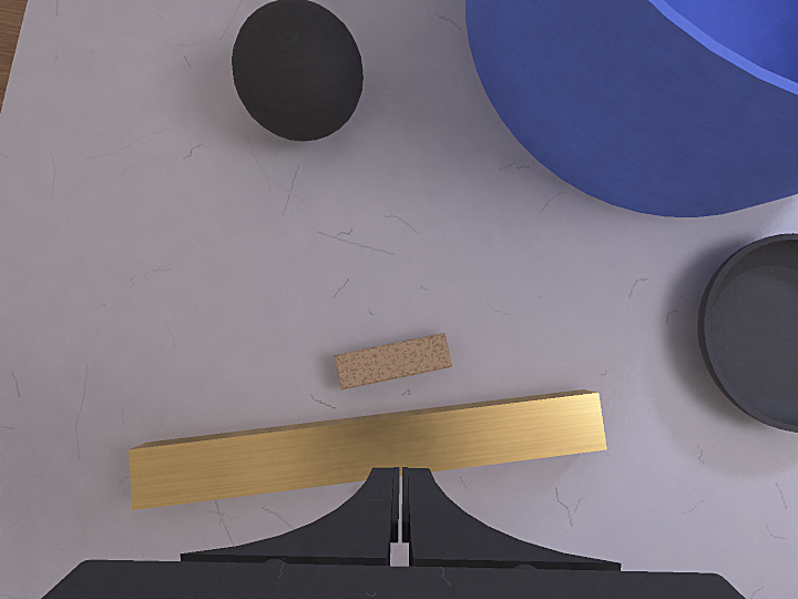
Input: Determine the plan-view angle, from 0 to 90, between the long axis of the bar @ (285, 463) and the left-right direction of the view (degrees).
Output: 6
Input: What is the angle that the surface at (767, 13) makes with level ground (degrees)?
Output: 0
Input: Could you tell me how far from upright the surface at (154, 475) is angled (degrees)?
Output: 90
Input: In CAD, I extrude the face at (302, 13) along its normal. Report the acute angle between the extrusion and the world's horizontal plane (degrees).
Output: 67
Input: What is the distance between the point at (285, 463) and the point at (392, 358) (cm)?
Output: 6.6
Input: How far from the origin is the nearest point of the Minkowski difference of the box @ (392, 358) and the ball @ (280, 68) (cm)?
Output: 9.8
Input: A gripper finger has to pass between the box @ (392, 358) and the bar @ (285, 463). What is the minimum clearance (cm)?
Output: 1.4
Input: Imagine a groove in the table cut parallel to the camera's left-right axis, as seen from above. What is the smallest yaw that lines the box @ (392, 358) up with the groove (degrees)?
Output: 11
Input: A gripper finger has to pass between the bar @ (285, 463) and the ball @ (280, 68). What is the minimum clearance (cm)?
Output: 12.8
